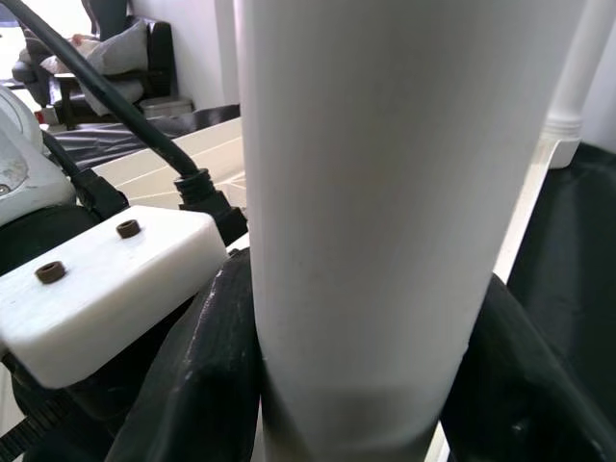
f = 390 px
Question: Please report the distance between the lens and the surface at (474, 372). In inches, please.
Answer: 2.4 inches

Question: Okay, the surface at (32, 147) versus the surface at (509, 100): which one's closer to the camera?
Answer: The surface at (509, 100)

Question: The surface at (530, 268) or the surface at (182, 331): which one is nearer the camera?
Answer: The surface at (182, 331)

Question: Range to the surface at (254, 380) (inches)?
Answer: 2.5 inches

